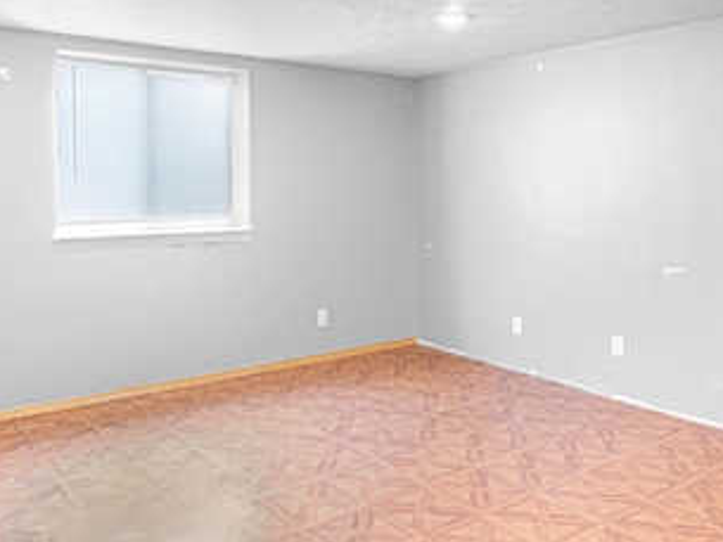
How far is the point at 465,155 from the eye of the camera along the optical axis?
16.0 ft

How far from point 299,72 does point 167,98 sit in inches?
36.7

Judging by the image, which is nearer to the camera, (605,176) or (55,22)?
(55,22)

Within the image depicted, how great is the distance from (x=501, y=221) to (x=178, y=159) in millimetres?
2184

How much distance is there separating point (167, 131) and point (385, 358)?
7.15ft

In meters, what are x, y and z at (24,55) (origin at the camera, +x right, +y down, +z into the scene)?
(-1.82, -1.17, 3.54)

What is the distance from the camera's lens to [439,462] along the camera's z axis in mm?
3153

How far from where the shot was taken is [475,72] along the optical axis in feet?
15.5

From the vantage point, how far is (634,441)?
3459mm

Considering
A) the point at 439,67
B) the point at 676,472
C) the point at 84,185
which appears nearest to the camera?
the point at 676,472

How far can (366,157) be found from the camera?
4.99 m

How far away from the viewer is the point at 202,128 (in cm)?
441

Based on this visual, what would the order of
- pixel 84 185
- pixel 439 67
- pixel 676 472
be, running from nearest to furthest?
pixel 676 472
pixel 84 185
pixel 439 67

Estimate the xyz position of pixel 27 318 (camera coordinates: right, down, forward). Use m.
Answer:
(-1.82, 0.25, 3.70)

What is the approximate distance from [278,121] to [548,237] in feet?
6.32

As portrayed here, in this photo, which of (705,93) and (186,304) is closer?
(705,93)

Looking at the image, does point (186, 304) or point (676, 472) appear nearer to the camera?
point (676, 472)

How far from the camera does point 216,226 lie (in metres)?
4.49

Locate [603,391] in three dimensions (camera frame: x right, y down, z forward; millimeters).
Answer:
(1410, 688, 4188)

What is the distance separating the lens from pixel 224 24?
3440 mm

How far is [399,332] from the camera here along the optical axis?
210 inches

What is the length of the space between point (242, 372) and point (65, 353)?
1138 millimetres

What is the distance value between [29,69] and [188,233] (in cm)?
130
